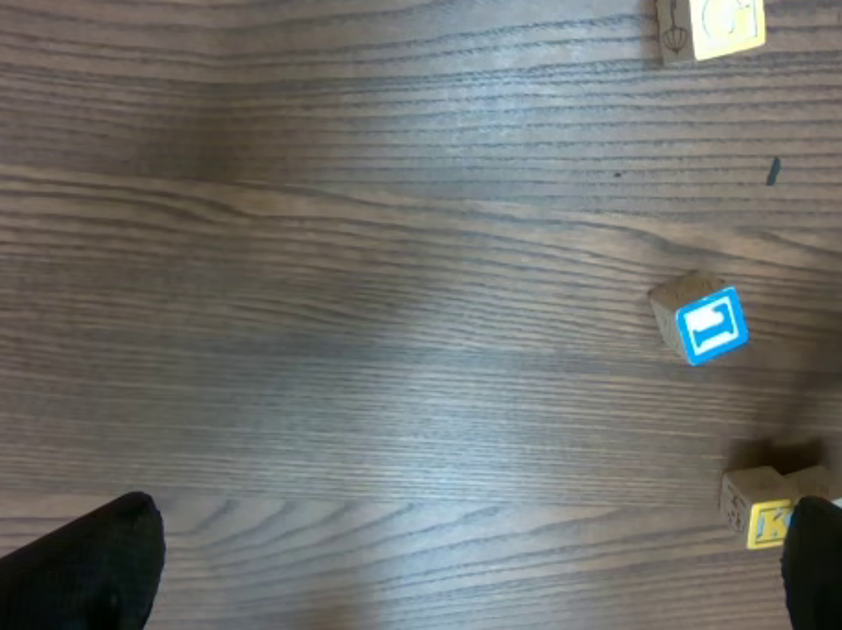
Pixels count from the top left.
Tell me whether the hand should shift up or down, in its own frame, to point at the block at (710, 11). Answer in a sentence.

In gripper coordinates, pointing straight at the block at (710, 11) requires the gripper to move up.

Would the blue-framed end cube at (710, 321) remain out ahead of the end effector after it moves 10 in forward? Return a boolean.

false

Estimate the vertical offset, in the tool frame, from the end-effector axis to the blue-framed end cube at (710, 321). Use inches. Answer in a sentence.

The up/down move of the end effector in its own frame that lines it up with the blue-framed end cube at (710, 321) is 2 in down.

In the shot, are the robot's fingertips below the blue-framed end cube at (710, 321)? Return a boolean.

True.

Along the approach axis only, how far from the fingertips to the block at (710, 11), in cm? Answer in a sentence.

Counting only the direction the gripper points, the block at (710, 11) is ahead of the jaw tips by 19 cm.

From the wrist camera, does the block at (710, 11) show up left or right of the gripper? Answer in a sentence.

Aligning the TCP with the block at (710, 11) requires a shift to the right.

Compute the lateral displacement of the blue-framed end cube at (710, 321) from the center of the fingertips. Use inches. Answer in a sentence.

I need to move sideways to line up with the blue-framed end cube at (710, 321), and the move is 4 in right.

